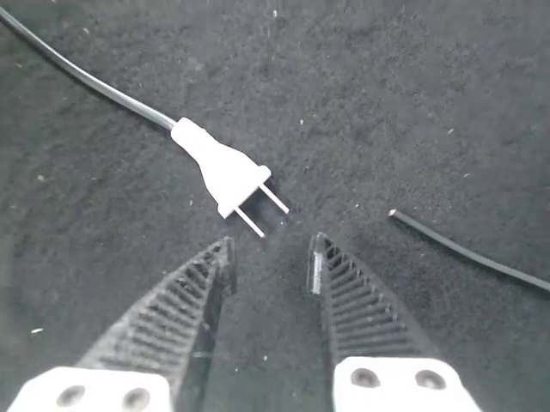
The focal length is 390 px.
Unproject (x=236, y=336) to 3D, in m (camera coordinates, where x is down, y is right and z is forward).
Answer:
(0.052, -0.013, 0.148)

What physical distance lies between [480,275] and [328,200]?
6.4cm

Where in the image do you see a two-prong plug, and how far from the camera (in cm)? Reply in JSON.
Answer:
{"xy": [225, 176], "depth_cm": 14.5}

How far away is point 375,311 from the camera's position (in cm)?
9.6

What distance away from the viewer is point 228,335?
0.15 meters

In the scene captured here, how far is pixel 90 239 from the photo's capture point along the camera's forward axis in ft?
0.50

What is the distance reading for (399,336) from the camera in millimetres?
89

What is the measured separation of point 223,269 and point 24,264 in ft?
0.29

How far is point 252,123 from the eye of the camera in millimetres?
155

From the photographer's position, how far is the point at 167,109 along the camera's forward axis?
15.6 centimetres

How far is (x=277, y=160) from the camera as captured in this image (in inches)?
6.04

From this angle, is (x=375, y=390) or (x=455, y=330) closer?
(x=375, y=390)

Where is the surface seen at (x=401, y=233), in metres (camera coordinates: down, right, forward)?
(0.013, 0.050, 0.150)

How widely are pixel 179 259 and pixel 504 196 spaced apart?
0.13 metres

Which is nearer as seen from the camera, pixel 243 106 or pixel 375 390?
pixel 375 390

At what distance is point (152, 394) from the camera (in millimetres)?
73

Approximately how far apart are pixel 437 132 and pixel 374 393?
112 mm
